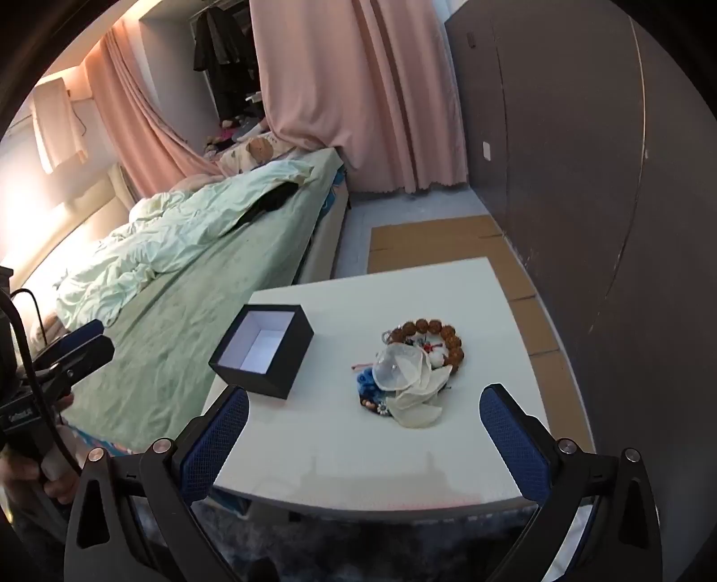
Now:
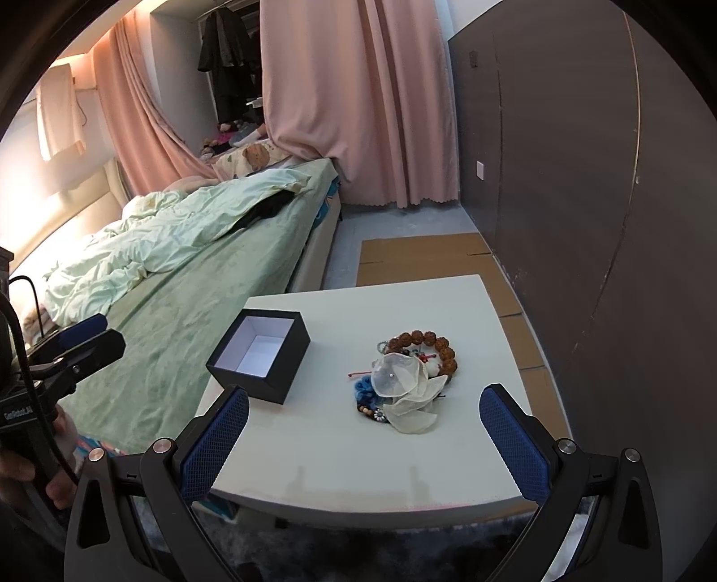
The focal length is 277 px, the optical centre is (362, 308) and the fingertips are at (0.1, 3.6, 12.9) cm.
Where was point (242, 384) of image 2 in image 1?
[242, 383]
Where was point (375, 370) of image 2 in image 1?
[377, 362]
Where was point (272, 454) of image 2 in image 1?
[276, 450]
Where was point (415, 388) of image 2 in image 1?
[418, 380]
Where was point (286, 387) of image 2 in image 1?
[289, 383]
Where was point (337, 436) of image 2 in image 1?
[340, 431]
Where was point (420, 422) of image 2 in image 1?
[424, 416]
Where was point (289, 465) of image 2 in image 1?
[295, 459]
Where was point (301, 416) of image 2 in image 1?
[304, 411]
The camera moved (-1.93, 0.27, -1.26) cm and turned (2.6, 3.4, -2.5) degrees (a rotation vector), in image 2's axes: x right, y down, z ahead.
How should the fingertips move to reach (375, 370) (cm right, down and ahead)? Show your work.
Same point in image 1: (377, 362)
Lens distortion: small
Corrected for the turn = (377, 362) rotated by (-2.6, -3.4, 2.5) degrees = (358, 375)
Disparity in x = 358 - 375 = -17 px
Pixels from centre = 358 - 362 = -4 px
Depth = (focal length · move right - pixels from centre · move ahead) / disparity = (277 · (-1.93) - (-4) · (-1.26)) / (-17) = (-534.61 - 5.04) / (-17) = -539.65 / (-17) = 31.7 cm
Right of the camera ≈ 1.5 cm
Down from the camera ≈ 7.3 cm
Offset = (right, down, depth) - fingertips = (1.5, 7.3, 31.7) - (0.1, 3.6, 12.9) = (1.4, 3.7, 18.8) cm
Between the fingers? no
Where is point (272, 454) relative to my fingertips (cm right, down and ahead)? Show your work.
Same point in image 1: (276, 450)
Lens distortion: large, but it mostly cancels out here
Corrected for the turn = (276, 450) rotated by (-2.6, -3.4, 2.5) degrees = (248, 465)
Disparity in x = 248 - 272 = -24 px
Pixels from centre = 248 - 362 = -114 px
Depth = (focal length · move right - pixels from centre · move ahead) / disparity = (277 · (-1.93) - (-114) · (-1.26)) / (-24) = (-534.61 - 143.64) / (-24) = -678.25 / (-24) = 28.3 cm
Right of the camera ≈ -10.7 cm
Down from the camera ≈ 17.3 cm
Offset = (right, down, depth) - fingertips = (-10.7, 17.3, 28.3) - (0.1, 3.6, 12.9) = (-10.8, 13.7, 15.4) cm
Between the fingers? no
